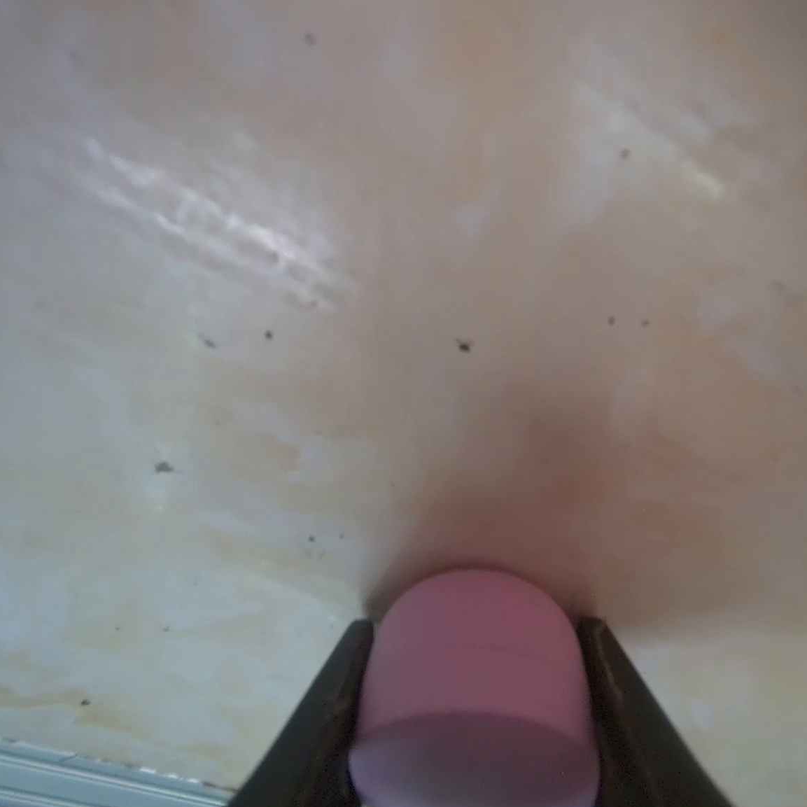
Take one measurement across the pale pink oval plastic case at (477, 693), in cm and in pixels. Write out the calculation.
True span ≈ 3.6 cm
Edge pixels: (361, 693), (588, 693)
Span in pixels = 588 - 361 = 227 px
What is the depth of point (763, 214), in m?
0.055
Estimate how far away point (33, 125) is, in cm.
5.2
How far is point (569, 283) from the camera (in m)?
0.060
